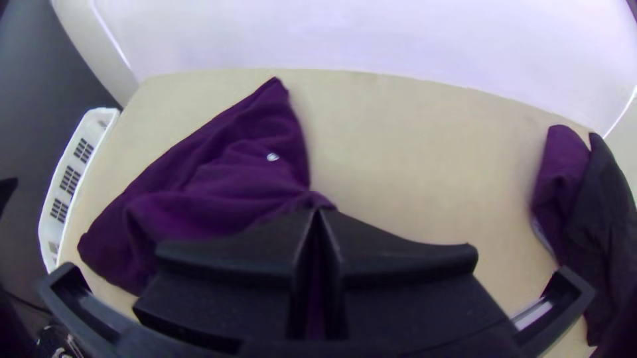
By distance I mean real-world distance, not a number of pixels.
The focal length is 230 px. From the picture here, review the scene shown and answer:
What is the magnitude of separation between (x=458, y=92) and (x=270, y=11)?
393mm

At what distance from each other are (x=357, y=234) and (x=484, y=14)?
0.458 metres

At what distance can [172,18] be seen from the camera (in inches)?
17.32

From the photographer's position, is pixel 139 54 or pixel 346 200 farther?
pixel 139 54

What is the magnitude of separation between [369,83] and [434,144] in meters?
0.140

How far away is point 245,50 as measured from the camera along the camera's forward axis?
50.9 cm

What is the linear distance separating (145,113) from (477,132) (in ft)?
2.066

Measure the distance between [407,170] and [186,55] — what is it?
664 millimetres

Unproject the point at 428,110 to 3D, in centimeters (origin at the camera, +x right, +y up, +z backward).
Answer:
(15.7, 6.0, -29.8)

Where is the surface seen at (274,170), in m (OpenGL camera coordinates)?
(-0.045, -0.019, -0.226)

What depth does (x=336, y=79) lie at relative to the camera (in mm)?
353

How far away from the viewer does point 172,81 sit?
0.441 metres

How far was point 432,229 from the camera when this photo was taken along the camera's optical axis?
0.213 metres

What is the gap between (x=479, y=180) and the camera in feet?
0.757

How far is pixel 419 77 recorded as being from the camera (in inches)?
17.75

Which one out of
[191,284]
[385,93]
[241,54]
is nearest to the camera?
[191,284]

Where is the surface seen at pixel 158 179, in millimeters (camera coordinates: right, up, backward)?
(-206, -35, -238)

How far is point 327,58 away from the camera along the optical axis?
479 millimetres

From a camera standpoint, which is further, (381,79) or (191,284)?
(381,79)

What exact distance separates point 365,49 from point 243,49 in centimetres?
29.7

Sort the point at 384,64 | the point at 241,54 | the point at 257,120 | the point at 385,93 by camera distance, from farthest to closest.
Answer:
the point at 241,54 → the point at 384,64 → the point at 385,93 → the point at 257,120

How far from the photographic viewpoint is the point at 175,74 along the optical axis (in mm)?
459

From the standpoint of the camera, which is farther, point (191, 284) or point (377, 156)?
point (377, 156)
